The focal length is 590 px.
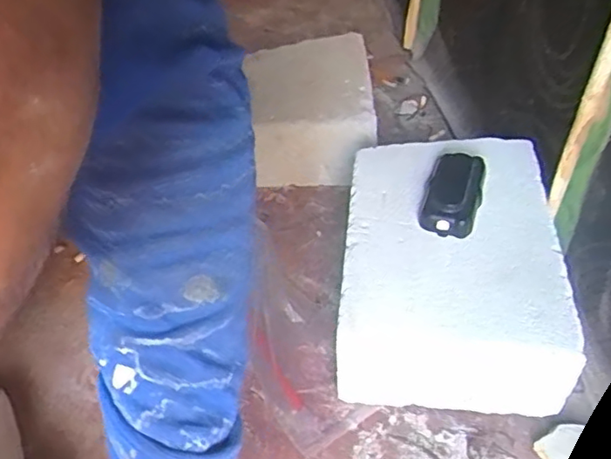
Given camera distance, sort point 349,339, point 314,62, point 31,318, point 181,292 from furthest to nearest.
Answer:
point 314,62, point 31,318, point 349,339, point 181,292

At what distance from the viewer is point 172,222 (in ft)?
0.899

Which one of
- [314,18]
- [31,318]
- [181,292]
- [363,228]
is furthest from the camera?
[314,18]

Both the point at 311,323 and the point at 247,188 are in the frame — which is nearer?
the point at 247,188

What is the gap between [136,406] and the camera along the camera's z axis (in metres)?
0.284

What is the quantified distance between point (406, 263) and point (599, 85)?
223 mm

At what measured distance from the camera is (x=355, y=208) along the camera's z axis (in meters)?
0.589

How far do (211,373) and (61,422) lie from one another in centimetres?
31.7

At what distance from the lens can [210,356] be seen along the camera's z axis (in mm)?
288

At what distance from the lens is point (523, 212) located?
569 millimetres

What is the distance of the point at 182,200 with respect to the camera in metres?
0.272

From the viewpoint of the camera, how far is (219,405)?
0.288m

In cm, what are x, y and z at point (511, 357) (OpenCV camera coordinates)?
(16.5, 10.2, 47.4)

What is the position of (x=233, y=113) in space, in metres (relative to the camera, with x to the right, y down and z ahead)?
(-0.034, -0.054, 0.278)

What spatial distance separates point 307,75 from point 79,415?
51.5 cm

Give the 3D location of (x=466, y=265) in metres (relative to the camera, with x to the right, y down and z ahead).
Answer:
(0.144, 0.032, 0.526)

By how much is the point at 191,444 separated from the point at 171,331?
5.3cm

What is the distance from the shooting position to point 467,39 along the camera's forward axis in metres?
0.836

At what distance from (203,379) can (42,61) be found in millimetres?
205

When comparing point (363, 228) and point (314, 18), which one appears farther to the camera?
point (314, 18)

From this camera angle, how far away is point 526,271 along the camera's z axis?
0.514m

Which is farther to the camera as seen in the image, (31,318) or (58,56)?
(31,318)

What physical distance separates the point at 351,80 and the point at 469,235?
1.097 ft
